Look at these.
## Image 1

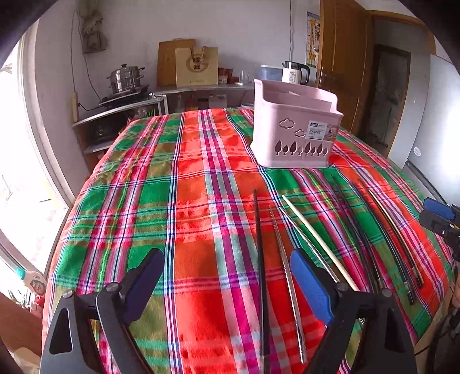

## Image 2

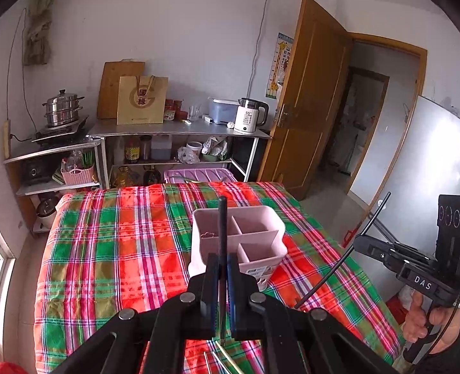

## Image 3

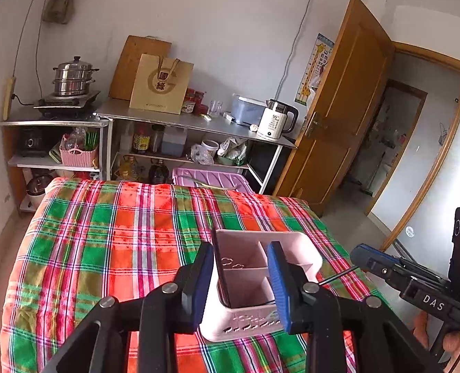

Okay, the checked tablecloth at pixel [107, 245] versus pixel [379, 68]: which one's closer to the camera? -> the checked tablecloth at pixel [107, 245]
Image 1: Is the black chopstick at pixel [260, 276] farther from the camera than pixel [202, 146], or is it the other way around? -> pixel [202, 146]
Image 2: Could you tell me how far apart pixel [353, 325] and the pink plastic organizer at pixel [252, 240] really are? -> approx. 31.8 centimetres
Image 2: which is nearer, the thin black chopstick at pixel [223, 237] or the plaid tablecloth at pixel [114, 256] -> the thin black chopstick
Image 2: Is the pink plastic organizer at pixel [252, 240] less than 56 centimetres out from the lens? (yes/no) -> yes
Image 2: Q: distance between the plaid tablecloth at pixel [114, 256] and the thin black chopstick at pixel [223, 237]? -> approx. 34.7 centimetres
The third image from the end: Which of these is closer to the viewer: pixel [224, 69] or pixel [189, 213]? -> pixel [189, 213]
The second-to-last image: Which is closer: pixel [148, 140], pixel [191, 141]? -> pixel [148, 140]
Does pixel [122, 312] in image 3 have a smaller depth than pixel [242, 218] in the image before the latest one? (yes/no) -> yes
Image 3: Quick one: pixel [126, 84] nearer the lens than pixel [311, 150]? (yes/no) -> yes
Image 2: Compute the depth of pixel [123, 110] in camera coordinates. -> approx. 104.1 centimetres
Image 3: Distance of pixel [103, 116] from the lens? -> approx. 89.1 centimetres
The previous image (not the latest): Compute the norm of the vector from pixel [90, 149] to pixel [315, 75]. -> approx. 169.4 centimetres
